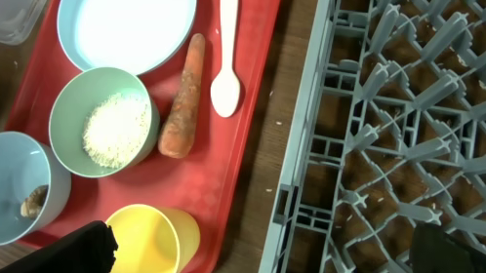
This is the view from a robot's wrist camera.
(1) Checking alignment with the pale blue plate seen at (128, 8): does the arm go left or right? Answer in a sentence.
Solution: With respect to the fingers, the pale blue plate seen at (128, 8) is located on the left.
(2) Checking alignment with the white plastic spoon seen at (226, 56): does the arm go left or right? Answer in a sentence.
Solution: With respect to the fingers, the white plastic spoon seen at (226, 56) is located on the left.
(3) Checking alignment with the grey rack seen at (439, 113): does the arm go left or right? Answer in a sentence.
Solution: With respect to the fingers, the grey rack seen at (439, 113) is located on the right.
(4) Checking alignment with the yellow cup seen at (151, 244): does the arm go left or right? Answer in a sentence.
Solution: With respect to the fingers, the yellow cup seen at (151, 244) is located on the left.
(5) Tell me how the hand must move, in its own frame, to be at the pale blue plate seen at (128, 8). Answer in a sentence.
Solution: Move 17.2 centimetres to the left, 3.7 centimetres up and 35.5 centimetres forward.
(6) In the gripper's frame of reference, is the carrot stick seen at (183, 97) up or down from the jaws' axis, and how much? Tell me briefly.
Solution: It's 4.7 centimetres down in the gripper's frame.
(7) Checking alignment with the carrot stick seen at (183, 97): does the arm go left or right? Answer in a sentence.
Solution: With respect to the fingers, the carrot stick seen at (183, 97) is located on the left.
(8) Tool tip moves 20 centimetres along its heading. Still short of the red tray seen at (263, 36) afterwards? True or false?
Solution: true
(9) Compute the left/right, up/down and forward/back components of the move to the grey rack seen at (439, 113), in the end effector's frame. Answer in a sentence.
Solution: Move 17.8 centimetres to the right, 5.2 centimetres down and 22.1 centimetres forward.
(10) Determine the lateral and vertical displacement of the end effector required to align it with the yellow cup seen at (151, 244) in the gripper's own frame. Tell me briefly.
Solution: Shift 10.8 centimetres to the left and 16.8 centimetres down.
